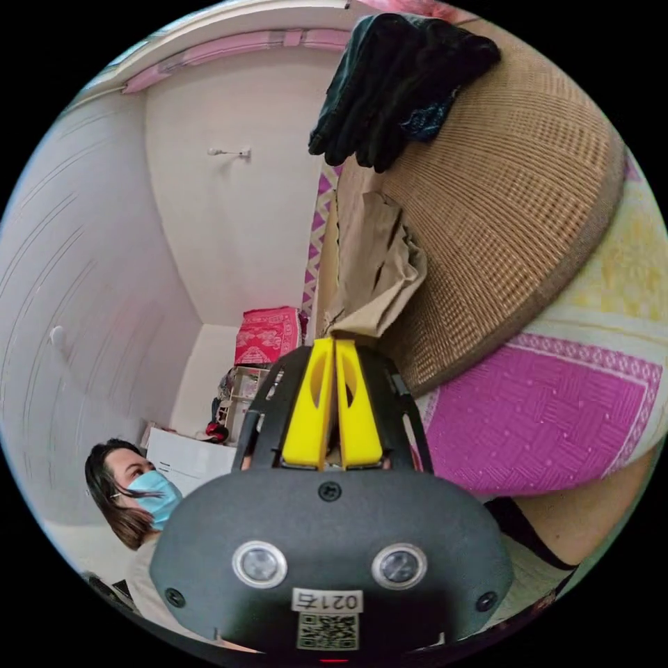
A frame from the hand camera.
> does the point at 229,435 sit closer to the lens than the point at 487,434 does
no
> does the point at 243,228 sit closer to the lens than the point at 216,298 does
yes
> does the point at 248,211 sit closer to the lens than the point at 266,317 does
yes
